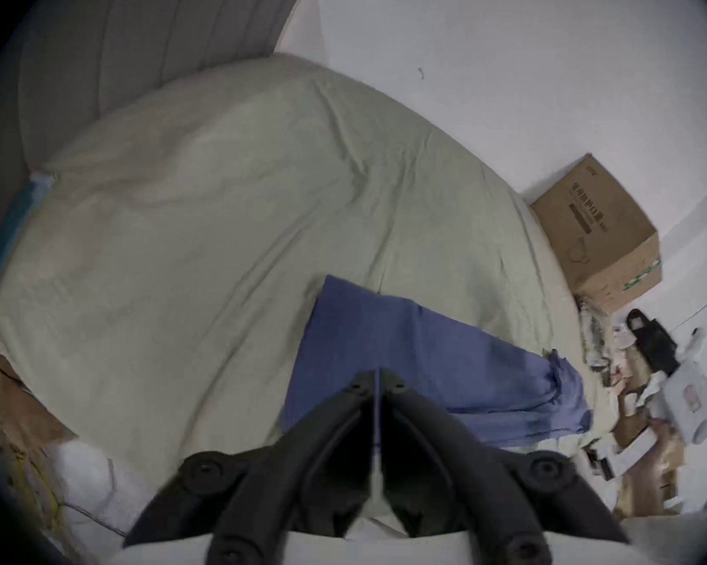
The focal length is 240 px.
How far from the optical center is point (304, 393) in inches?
6.99

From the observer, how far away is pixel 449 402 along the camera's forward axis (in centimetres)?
22.9

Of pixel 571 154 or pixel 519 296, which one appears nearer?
pixel 519 296

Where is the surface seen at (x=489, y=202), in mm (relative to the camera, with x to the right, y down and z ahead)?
(417, -247, 647)

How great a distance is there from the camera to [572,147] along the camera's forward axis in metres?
0.751

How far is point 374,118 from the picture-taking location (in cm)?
55.7

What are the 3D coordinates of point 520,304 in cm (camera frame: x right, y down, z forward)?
(34.5, 5.0, 42.6)

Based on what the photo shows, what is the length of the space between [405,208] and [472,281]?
167 millimetres

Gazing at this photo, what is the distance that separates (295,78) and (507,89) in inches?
33.56

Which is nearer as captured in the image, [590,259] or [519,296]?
[519,296]

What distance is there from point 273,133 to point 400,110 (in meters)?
0.651

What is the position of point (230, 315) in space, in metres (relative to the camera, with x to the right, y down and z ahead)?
(-0.101, 0.027, 0.184)

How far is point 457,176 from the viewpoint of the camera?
611mm

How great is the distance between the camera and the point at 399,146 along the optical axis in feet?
1.725

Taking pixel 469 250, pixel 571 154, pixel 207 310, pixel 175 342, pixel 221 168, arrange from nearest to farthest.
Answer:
pixel 175 342
pixel 207 310
pixel 221 168
pixel 469 250
pixel 571 154

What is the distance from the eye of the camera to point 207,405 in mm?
142

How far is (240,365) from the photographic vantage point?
6.63 inches

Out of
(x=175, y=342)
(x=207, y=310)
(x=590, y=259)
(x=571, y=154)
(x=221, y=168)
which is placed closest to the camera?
(x=175, y=342)

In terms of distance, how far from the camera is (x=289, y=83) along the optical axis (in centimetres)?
48.1

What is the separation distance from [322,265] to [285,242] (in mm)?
46

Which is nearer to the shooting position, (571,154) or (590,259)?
(590,259)

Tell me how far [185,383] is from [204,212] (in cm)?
16.4

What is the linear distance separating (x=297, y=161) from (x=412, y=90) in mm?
825
